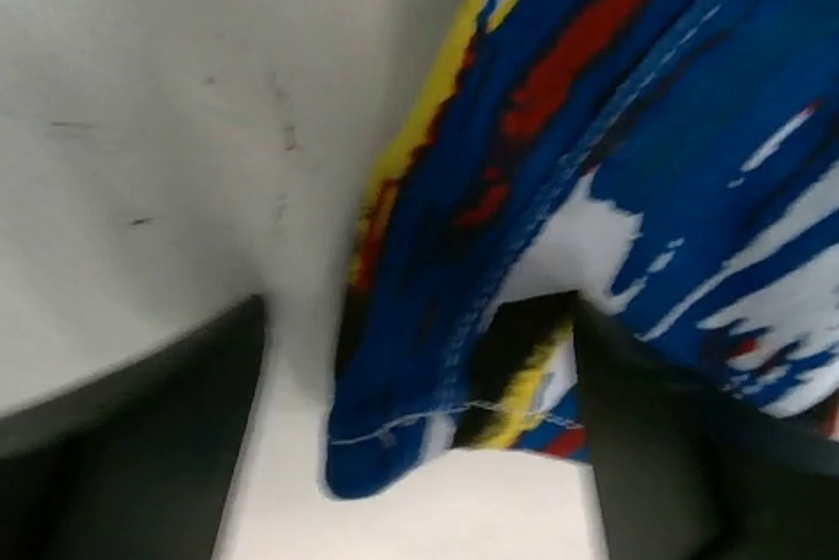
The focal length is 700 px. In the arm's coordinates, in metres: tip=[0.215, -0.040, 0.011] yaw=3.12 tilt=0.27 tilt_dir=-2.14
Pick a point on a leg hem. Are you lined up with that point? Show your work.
Leg hem: pixel (464, 334)
Spot straight below the gripper: (415, 311)
Error right in the image ≈ 0.011 m
Error up in the image ≈ -0.006 m
Image right, in the arm's axes = (cos(yaw), sin(yaw)) = (cos(3.12), sin(3.12)) = (-1.000, 0.022)
Image up, in the arm's axes = (-sin(yaw), cos(yaw)) = (-0.022, -1.000)
Move = error right · image right + error up · image up = 0.011 · (-1.000, 0.022) + (-0.006) · (-0.022, -1.000) = (-0.011, 0.006) m
New position = tip + move = (0.215, -0.040) + (-0.011, 0.006) = (0.204, -0.034) m
Distance to move = √((-0.011)² + 0.006²) = 0.013 m
Lined up (within 0.02 m)? 0.013 < 0.02, so yes
